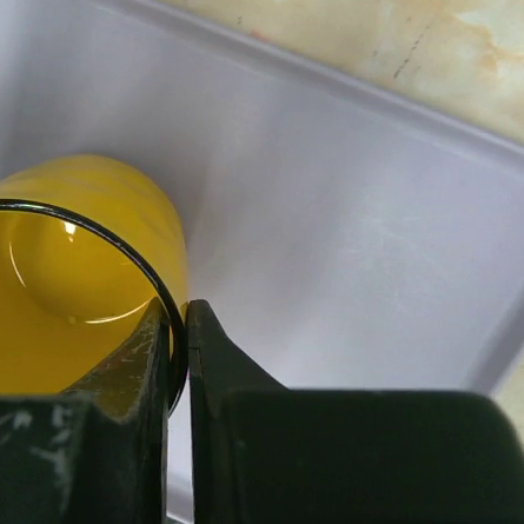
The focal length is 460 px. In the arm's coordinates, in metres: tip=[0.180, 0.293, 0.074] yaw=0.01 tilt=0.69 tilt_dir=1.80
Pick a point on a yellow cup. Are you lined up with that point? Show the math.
Yellow cup: at (21, 283)
Where the gripper would land, going straight down: (208, 263)
Gap right in the image ≈ -0.075 m
Gap up in the image ≈ -0.006 m
Image right, in the arm's axes = (cos(yaw), sin(yaw)) = (cos(0.01), sin(0.01)) = (1.000, 0.010)
Image up, in the arm's axes = (-sin(yaw), cos(yaw)) = (-0.010, 1.000)
Move = gap right × image right + gap up × image up = -0.075 × (1.000, 0.010) + (-0.006) × (-0.010, 1.000) = (-0.075, -0.007) m
Goal = tip + move = (0.180, 0.293) + (-0.075, -0.007) = (0.105, 0.286) m
Distance to move = √((-0.075)² + (-0.007)²) = 0.075 m
Lined up (within 0.02 m)? 0.075 ≥ 0.02, so no
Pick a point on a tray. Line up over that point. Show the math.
Tray: at (379, 244)
Where the gripper would land, going straight down: (208, 263)
Gap right in the image ≈ 0.073 m
Gap up in the image ≈ 0.012 m
Image right, in the arm's axes = (cos(yaw), sin(yaw)) = (cos(0.01), sin(0.01)) = (1.000, 0.010)
Image up, in the arm's axes = (-sin(yaw), cos(yaw)) = (-0.010, 1.000)
Move = gap right × image right + gap up × image up = 0.073 × (1.000, 0.010) + 0.012 × (-0.010, 1.000) = (0.073, 0.013) m
Goal = tip + move = (0.180, 0.293) + (0.073, 0.013) = (0.253, 0.306) m
Distance to move = √(0.073² + 0.013²) = 0.074 m
Already lined up (within 0.02 m)? 0.074 ≥ 0.02, so no
